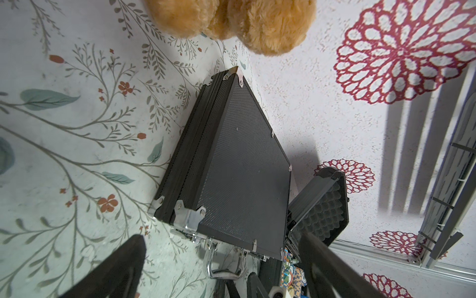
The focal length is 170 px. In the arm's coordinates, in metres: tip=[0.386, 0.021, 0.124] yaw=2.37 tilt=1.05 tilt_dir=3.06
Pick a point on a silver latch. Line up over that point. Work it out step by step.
Silver latch: pixel (189, 217)
Where the gripper would land: (133, 212)
Gap right in the picture ≈ 0.019 m
Gap up in the picture ≈ 0.000 m
Picture right, in the arm's axes = (cos(yaw), sin(yaw)) = (cos(2.37), sin(2.37)) = (-0.717, 0.697)
Picture up, in the arm's axes = (-sin(yaw), cos(yaw)) = (-0.697, -0.717)
Move = gap right * picture right + gap up * picture up = 0.019 * (-0.717, 0.697) + 0.000 * (-0.697, -0.717) = (-0.014, 0.013) m
New position = tip + move = (0.386, 0.021) + (-0.014, 0.013) = (0.372, 0.034) m
Distance to move = sqrt((-0.014)^2 + 0.013^2) = 0.019 m
Lined up to begin with (within 0.02 m)? 0.019 < 0.02, so yes
